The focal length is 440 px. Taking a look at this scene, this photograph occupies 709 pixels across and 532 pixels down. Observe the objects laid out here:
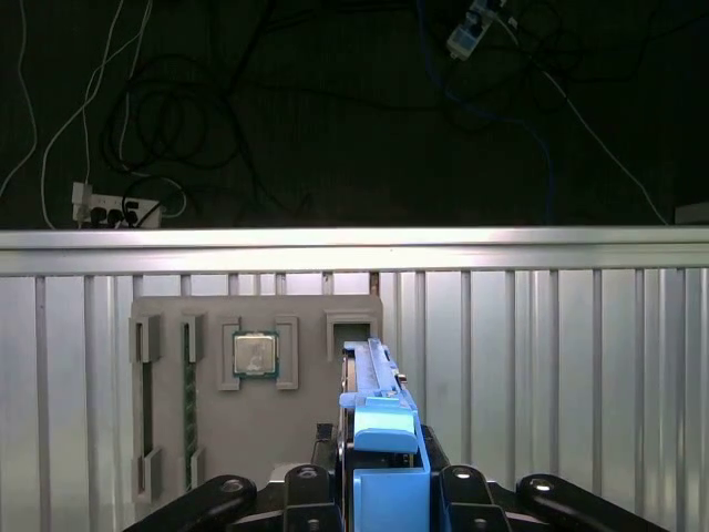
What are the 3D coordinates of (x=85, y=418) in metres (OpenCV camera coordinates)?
(-0.226, 0.123, 0.364)

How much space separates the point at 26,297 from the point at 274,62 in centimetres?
101.1

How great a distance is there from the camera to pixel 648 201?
1.235 meters

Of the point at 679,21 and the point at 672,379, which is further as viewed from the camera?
the point at 679,21

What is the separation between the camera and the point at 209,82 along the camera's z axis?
117.6 cm

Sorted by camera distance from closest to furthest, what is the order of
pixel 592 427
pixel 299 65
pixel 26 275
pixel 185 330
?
pixel 185 330 → pixel 26 275 → pixel 592 427 → pixel 299 65

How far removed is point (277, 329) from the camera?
1.157ft

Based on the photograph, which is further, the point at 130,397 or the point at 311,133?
the point at 311,133

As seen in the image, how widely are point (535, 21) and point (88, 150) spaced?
1274 millimetres

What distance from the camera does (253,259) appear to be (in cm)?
37.0

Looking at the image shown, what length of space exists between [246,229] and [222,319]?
0.077m

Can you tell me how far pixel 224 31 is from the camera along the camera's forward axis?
1.173 m

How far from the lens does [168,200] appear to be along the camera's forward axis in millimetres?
1178

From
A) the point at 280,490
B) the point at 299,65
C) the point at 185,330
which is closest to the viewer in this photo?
the point at 280,490

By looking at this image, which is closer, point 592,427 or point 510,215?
point 592,427

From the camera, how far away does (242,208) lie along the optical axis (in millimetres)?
1185

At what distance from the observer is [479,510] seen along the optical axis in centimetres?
9.2

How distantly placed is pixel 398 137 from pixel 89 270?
3.199ft

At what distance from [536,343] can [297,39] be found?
3.614 ft

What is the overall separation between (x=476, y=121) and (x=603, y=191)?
41.1cm

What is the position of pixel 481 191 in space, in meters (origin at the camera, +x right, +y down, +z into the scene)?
(0.352, -0.224, 1.214)

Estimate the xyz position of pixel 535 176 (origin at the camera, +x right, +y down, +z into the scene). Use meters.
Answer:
(0.507, -0.266, 1.220)

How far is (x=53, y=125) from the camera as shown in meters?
1.169
